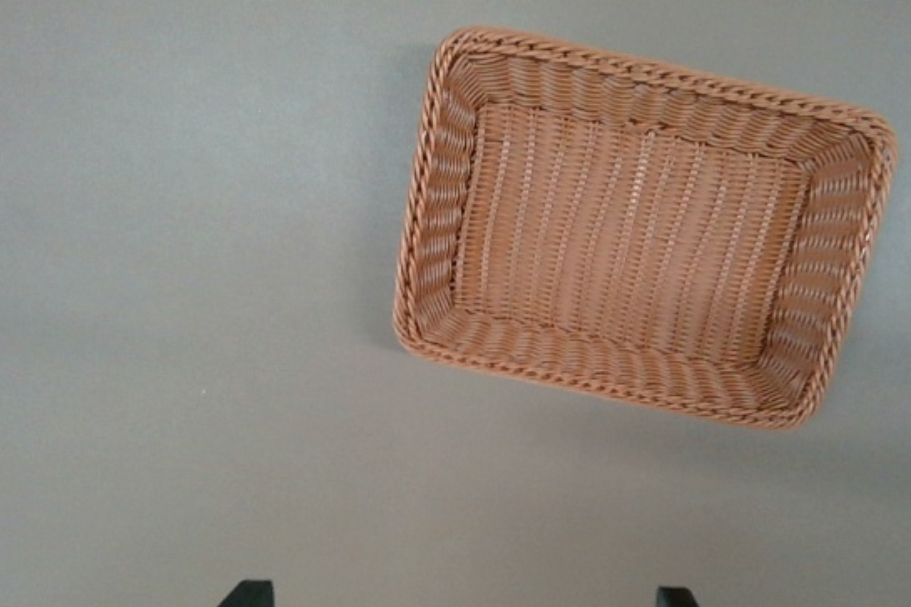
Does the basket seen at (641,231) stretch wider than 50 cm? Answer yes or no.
no
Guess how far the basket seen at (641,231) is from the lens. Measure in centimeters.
53.9
